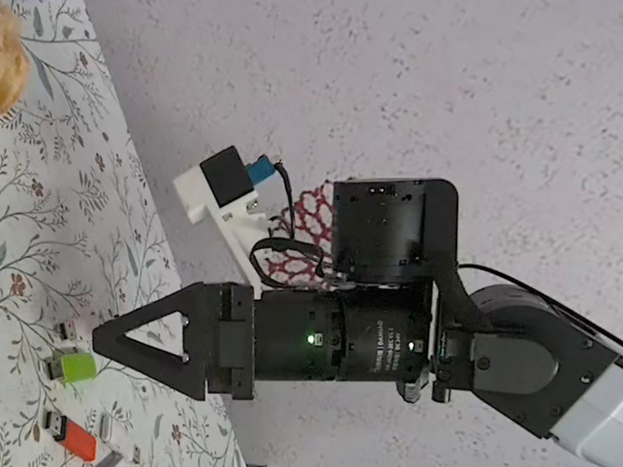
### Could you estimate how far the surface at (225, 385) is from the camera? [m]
0.376 metres

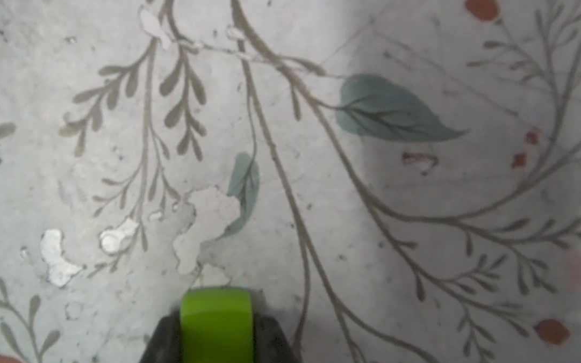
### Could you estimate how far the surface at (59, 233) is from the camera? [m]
0.085 metres

